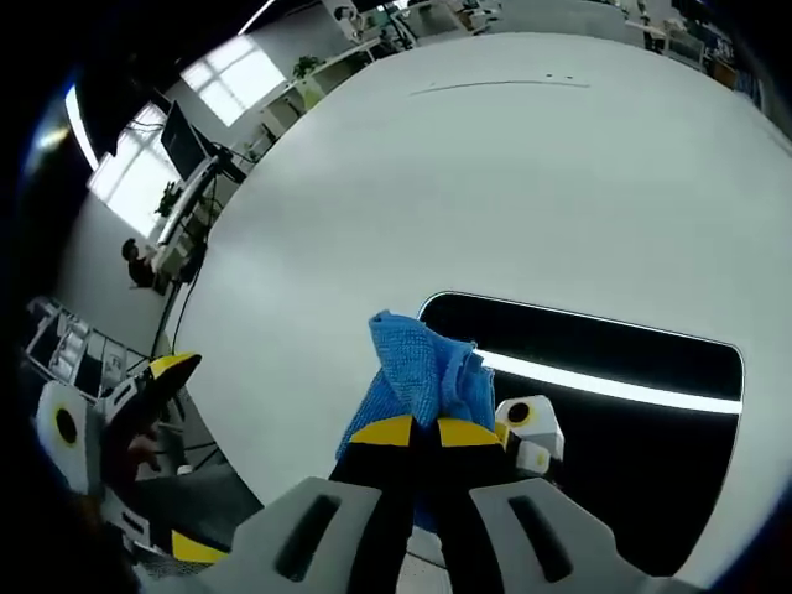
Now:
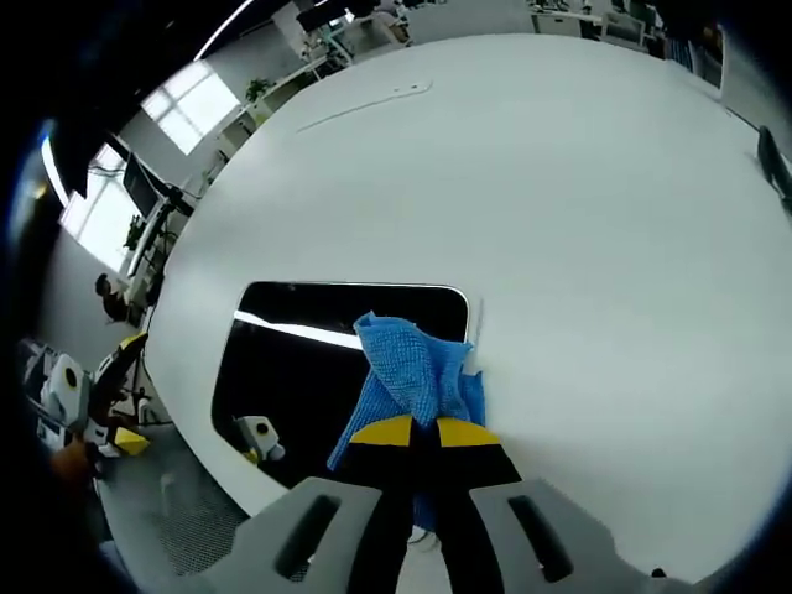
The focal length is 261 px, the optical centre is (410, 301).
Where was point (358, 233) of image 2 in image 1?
[630, 258]
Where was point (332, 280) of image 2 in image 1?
[620, 321]
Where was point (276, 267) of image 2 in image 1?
[495, 277]
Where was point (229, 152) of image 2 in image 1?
[273, 126]
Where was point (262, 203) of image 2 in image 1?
[402, 168]
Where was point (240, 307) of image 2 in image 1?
hidden
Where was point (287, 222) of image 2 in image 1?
[483, 205]
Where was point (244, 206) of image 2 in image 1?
[356, 168]
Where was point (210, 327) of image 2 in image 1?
[328, 352]
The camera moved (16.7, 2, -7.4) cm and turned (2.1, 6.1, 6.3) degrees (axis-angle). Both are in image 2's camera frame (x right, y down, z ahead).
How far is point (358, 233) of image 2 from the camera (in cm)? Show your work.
Same point in image 1: (630, 258)
Lens distortion: too large to triangulate
Depth ~ 21.1 cm
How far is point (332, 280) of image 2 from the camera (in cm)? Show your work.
Same point in image 1: (620, 321)
Lens distortion: too large to triangulate
Depth ~ 19.7 cm
